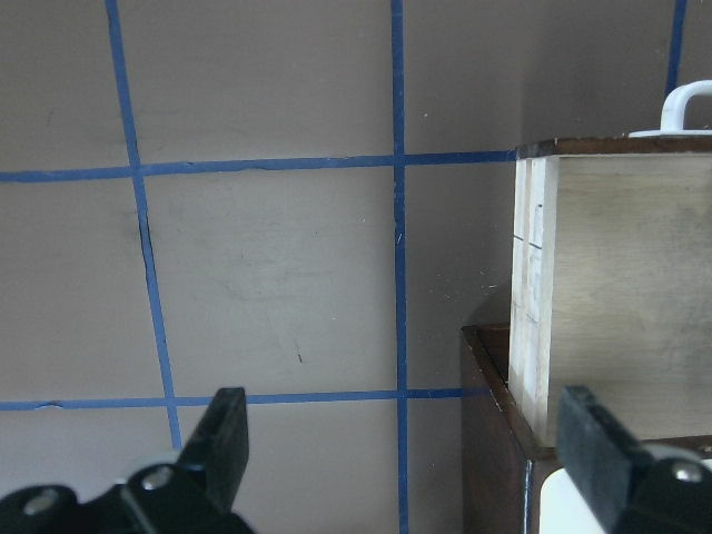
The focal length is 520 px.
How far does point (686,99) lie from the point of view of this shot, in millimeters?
319
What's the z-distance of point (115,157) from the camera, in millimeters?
466
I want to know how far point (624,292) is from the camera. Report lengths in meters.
0.375
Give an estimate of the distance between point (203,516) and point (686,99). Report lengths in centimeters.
35.7
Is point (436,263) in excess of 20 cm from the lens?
Yep
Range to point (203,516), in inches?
3.2
